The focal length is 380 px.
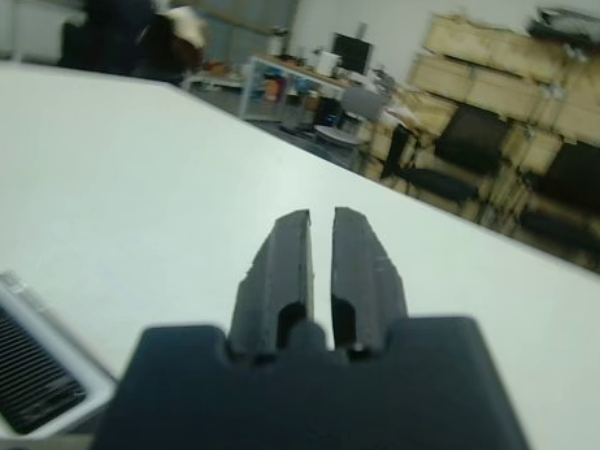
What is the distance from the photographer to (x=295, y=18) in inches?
231.44

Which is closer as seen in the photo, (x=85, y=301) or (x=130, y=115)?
(x=85, y=301)

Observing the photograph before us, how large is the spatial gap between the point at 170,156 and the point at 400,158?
2.791 m

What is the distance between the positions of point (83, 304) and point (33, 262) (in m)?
0.061

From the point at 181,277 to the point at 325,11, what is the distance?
19.839 feet

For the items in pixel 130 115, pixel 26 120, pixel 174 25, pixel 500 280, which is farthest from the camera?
pixel 174 25

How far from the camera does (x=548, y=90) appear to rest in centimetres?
294.7

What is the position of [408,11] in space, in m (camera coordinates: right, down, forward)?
(1.334, -2.625, 4.726)

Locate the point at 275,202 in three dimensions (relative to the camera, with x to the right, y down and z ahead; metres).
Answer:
(-0.030, -0.028, 0.486)

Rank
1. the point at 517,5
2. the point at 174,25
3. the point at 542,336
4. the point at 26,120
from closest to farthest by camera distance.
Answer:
the point at 542,336 < the point at 26,120 < the point at 174,25 < the point at 517,5

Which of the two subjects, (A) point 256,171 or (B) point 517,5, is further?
(B) point 517,5

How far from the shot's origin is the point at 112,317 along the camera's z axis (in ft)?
0.800

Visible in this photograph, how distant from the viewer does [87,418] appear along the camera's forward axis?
0.158 metres

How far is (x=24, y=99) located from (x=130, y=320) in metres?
0.552

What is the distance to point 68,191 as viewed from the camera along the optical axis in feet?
1.251

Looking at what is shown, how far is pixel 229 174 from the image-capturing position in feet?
1.759

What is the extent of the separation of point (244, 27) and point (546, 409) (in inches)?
235.87

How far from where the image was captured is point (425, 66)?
3648 millimetres

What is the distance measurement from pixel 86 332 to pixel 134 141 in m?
0.404

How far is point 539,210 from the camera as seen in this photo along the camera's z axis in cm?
275.1

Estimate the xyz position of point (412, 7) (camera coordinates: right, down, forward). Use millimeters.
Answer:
(1370, -2650, 4683)

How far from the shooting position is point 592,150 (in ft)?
8.328

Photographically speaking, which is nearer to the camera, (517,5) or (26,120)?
(26,120)
